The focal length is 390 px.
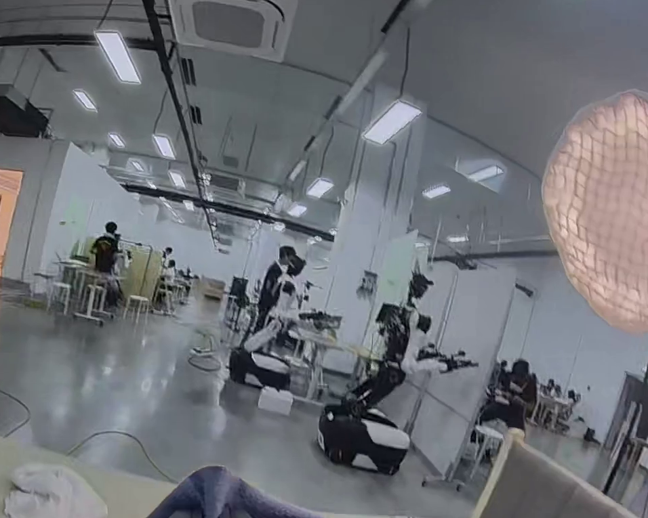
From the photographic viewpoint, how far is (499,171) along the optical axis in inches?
302.76

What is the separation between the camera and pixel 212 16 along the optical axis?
110.51 inches

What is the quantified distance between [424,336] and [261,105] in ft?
21.043

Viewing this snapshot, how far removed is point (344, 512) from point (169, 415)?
4.874 ft

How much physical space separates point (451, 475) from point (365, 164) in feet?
16.821

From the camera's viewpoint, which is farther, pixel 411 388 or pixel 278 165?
pixel 278 165

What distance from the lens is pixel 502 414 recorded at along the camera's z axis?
12.944ft

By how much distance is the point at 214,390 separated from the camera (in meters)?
3.510

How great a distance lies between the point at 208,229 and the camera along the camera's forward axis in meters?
7.285

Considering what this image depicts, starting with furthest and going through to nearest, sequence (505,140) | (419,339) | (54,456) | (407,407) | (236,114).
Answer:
(236,114), (505,140), (407,407), (419,339), (54,456)

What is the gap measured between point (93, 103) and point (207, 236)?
3.499 meters

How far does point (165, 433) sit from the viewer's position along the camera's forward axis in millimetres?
2179

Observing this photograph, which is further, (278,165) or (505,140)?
(278,165)

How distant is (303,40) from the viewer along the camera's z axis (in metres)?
5.635

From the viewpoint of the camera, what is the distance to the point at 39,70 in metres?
5.335

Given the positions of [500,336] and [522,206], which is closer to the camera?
[500,336]

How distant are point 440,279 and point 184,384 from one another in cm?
282.2

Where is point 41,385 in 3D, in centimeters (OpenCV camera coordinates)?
(-205.1, 86.1, 215.4)

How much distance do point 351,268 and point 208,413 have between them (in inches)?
156.54

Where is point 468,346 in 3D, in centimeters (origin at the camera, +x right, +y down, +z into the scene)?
(125.9, 67.1, 314.3)

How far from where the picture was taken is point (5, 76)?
16.369 feet

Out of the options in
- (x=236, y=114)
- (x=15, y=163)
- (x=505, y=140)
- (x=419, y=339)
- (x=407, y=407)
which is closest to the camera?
(x=419, y=339)

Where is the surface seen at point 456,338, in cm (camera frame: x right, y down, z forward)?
(122.2, 65.7, 336.9)
